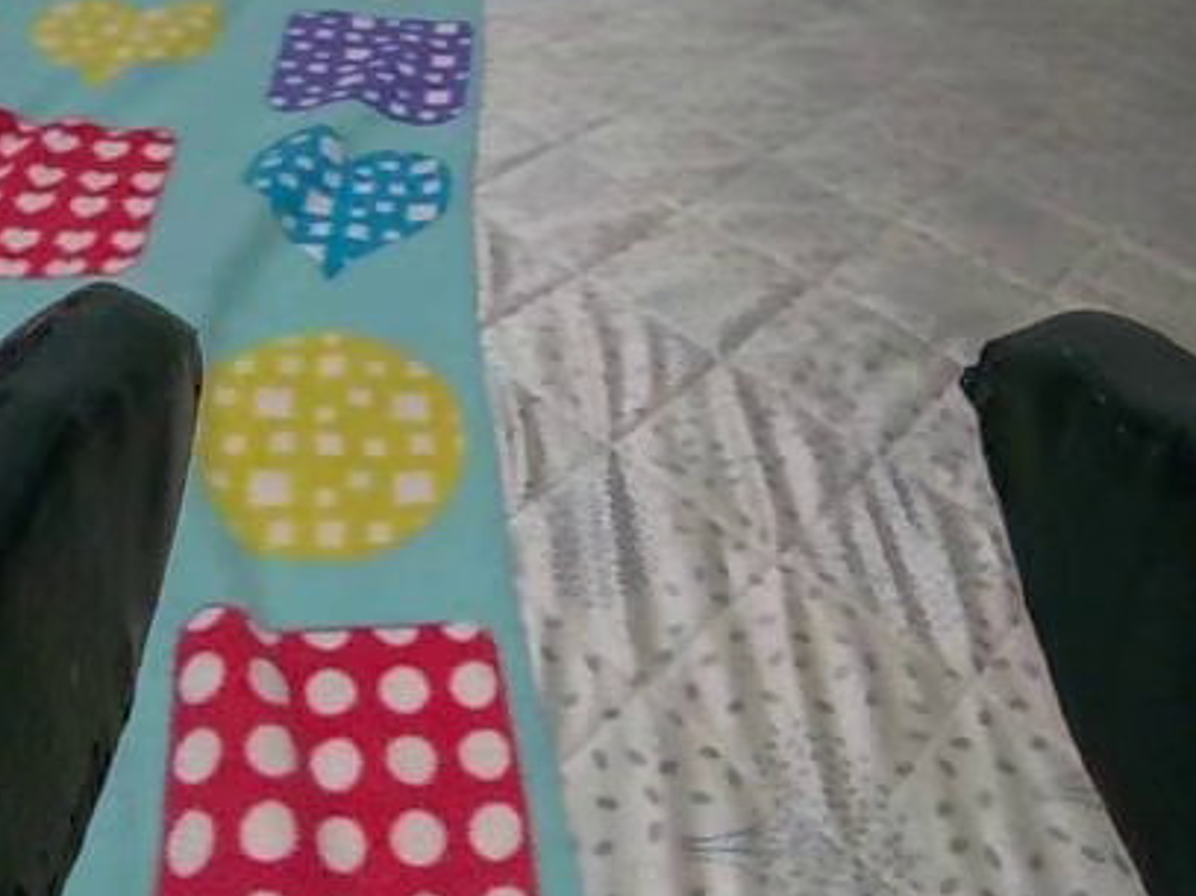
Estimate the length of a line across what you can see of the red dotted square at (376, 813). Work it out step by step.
Real size ≈ 12.7 cm
Edge pixels: (166, 813), (524, 813)
Apparent size = 524 - 166 = 358 px
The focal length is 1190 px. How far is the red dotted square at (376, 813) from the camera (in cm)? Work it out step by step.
Distance from the camera = focal length * real size / apparent size = 1190 * 12.7 / 358 = 42.2 cm
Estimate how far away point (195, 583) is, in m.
0.483
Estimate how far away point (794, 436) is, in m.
0.604
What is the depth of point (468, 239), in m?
0.687
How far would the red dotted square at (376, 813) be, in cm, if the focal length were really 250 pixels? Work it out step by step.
Distance from the camera = focal length * real size / apparent size = 250 * 12.7 / 358 = 8.9 cm
